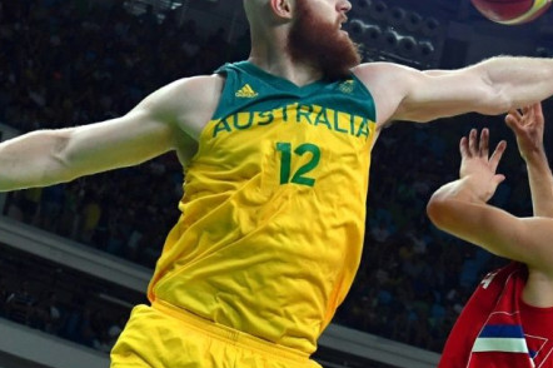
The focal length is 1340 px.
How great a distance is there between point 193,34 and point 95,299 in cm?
626

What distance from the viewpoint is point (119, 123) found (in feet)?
14.4

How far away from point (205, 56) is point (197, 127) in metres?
22.1

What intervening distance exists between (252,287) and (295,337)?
223 mm

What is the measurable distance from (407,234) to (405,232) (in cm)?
10

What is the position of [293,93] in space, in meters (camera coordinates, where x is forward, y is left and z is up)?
(4.41, -0.06, 0.30)

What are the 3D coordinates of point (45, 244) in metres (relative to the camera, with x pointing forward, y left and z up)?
(21.74, 3.75, -0.99)

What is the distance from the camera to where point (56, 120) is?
23467 millimetres

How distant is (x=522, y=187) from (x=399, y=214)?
7.57 feet

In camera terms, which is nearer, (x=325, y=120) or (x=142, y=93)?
(x=325, y=120)

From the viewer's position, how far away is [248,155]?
4.28 metres

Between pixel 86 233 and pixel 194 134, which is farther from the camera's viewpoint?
pixel 86 233

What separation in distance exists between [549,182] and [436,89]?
87 cm

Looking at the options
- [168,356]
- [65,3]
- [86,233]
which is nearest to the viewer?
[168,356]

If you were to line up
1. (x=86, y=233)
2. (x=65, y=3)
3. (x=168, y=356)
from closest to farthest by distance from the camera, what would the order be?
(x=168, y=356), (x=86, y=233), (x=65, y=3)

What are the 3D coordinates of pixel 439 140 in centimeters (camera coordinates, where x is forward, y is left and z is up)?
(2670, -326, 86)

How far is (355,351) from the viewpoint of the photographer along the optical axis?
22.5m

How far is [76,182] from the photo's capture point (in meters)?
22.5

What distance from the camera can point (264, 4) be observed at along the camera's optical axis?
452 cm

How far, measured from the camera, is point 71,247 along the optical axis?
862 inches

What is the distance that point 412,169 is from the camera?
25.7 metres

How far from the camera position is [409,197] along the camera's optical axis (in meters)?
25.1
